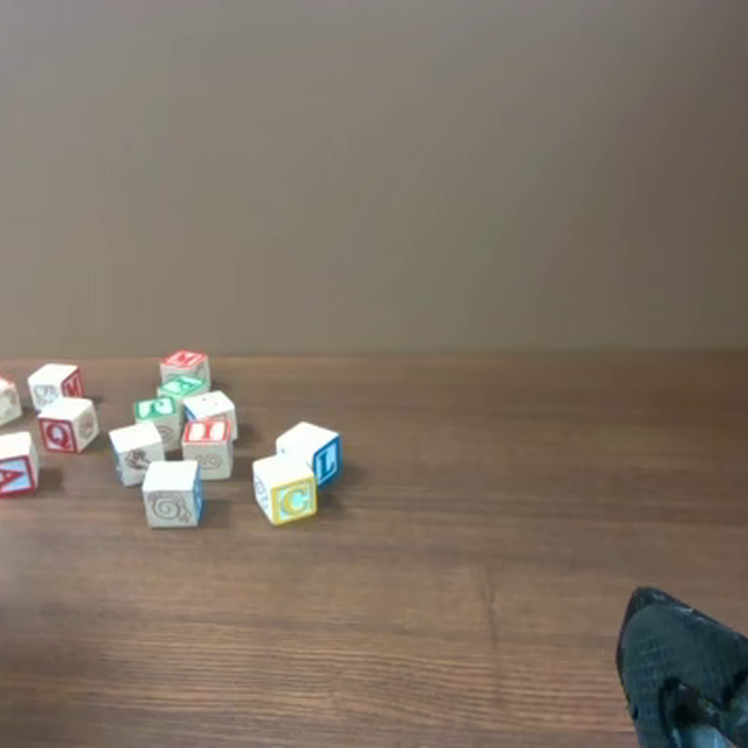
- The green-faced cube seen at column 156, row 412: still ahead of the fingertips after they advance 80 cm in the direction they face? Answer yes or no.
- No.
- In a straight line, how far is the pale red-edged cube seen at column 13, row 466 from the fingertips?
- 39.4 cm away.
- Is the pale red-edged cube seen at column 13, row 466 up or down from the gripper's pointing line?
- You'd move down.
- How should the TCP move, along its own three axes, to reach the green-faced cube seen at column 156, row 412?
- Go 10.1 cm to the left, 15.6 cm down and 35.6 cm forward.
